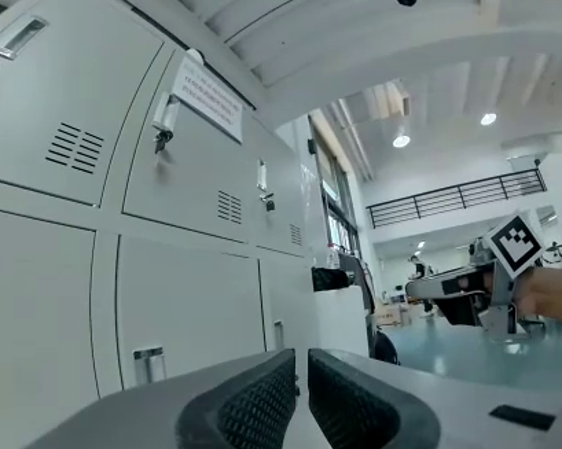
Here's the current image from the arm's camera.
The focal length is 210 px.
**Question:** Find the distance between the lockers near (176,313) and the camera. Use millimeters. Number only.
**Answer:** 280

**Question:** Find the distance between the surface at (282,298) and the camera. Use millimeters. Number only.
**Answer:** 526

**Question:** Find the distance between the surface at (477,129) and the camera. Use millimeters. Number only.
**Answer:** 5097

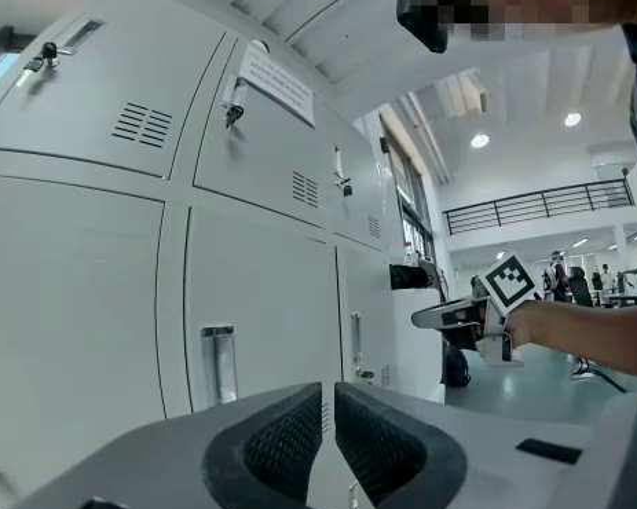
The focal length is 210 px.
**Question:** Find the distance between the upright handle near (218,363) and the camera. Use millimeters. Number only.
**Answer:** 220

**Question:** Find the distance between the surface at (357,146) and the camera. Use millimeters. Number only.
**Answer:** 680

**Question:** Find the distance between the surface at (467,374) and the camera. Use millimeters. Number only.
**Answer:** 1708

